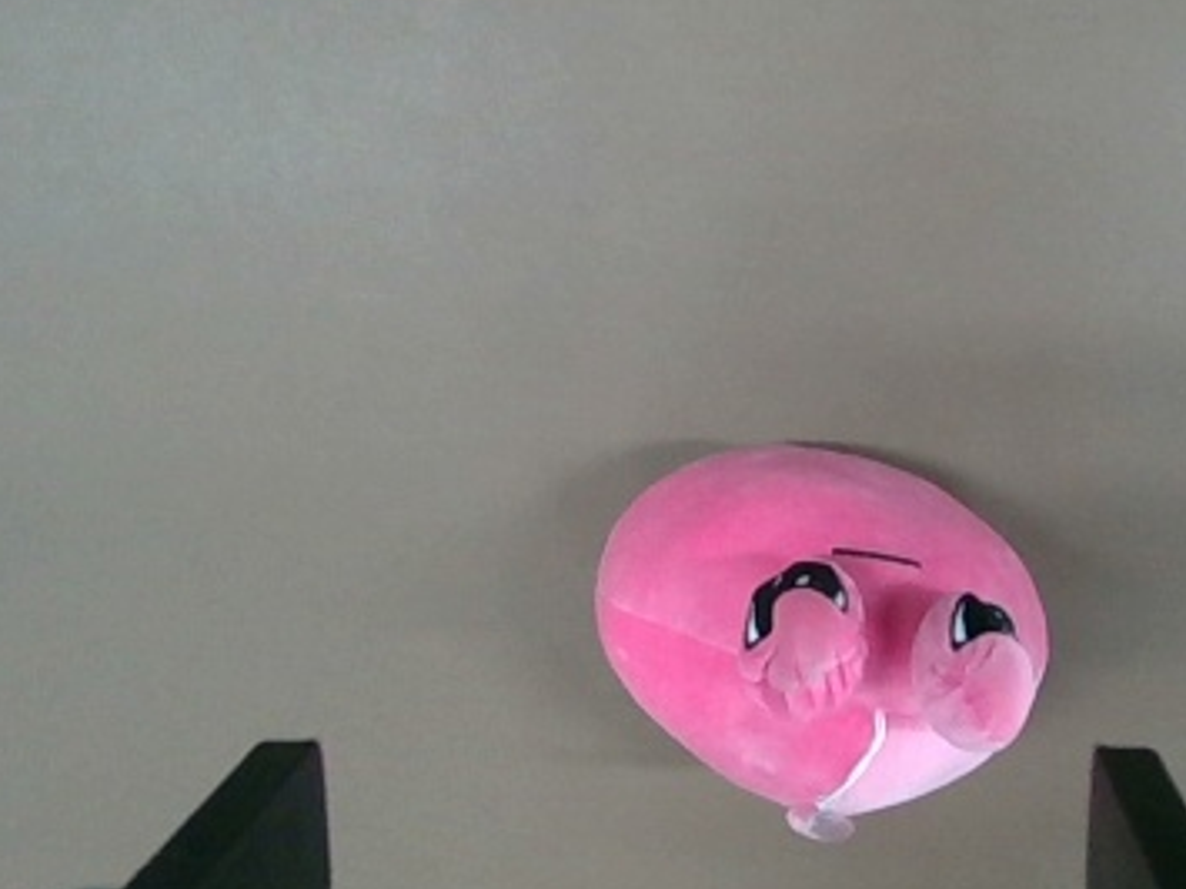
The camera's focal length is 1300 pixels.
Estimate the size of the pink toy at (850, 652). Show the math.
Real size ≈ 16.7 cm
Endpoints: (673, 475), (969, 770)
Size in pixels = √((969 − 673)² + (770 − 475)²) = 418 px
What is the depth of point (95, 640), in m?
0.61
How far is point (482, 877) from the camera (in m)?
0.63
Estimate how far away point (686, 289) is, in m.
0.61
